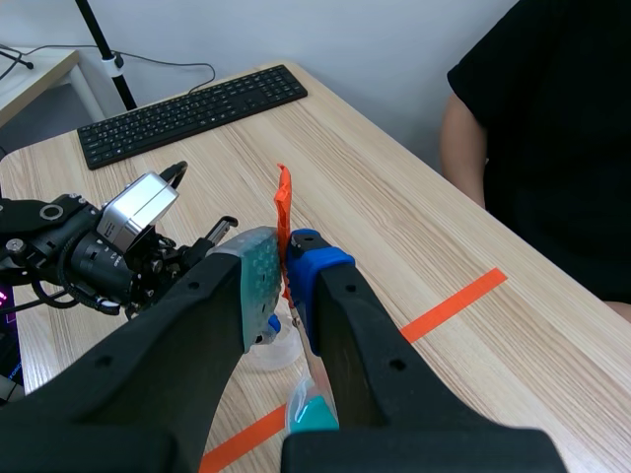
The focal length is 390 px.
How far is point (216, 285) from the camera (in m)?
0.088
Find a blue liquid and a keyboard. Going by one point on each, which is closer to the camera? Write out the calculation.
Blue liquid: pixel (314, 418), depth ≈ 35.0 cm
Keyboard: pixel (116, 138), depth ≈ 67.6 cm
Compare the depths: 35.0 < 67.6
Answer: blue liquid
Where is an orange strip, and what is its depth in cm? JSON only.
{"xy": [266, 428], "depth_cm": 38.4}
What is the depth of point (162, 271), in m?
0.292
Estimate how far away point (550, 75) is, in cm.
54.1
